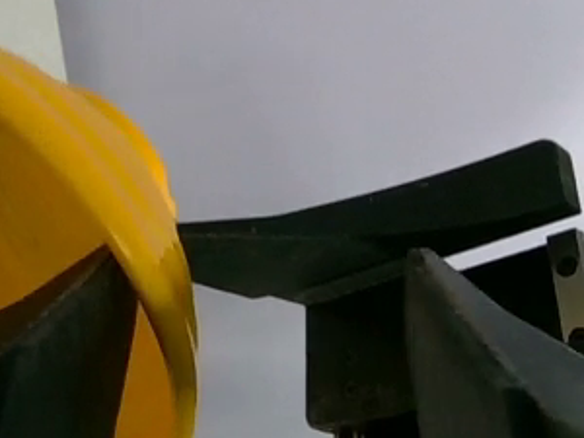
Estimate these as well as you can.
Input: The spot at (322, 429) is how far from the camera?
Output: Around 23.9 centimeters
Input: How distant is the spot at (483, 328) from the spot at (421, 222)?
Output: Around 10.2 centimeters
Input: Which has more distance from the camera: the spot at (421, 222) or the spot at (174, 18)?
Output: The spot at (174, 18)
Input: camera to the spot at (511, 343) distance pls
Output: Around 9.6 centimeters
